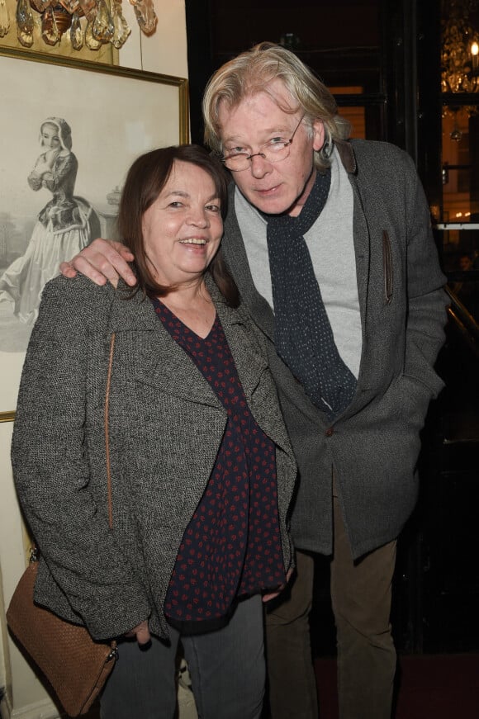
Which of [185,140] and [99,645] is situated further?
[185,140]

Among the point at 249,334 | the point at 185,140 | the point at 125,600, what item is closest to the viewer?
the point at 125,600

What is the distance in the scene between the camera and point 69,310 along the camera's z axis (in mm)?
1426

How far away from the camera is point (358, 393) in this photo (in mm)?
1762

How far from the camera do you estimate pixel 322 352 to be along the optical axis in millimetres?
1757

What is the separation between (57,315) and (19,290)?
51 cm

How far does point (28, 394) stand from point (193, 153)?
0.69 m

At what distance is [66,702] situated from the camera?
1505 millimetres

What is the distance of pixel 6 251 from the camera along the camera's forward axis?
183 cm

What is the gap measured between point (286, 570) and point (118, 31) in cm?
152

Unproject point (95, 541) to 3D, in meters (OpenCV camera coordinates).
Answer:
(-0.30, 0.39, 1.42)

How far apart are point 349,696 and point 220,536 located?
0.90 m

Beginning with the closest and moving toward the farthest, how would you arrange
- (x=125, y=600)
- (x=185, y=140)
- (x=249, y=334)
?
1. (x=125, y=600)
2. (x=249, y=334)
3. (x=185, y=140)

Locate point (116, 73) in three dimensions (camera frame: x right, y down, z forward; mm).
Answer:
(-356, -830, 1950)

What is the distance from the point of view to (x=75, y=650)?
4.98 feet

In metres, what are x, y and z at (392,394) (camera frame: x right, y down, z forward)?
(0.42, 0.10, 1.84)

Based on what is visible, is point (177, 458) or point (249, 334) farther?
point (249, 334)

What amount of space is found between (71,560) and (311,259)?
37.1 inches

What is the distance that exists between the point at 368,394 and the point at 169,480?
2.00 ft

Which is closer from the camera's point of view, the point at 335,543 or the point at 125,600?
the point at 125,600

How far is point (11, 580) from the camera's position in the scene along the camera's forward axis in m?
2.07

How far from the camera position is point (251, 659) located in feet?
5.56

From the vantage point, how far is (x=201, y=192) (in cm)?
159
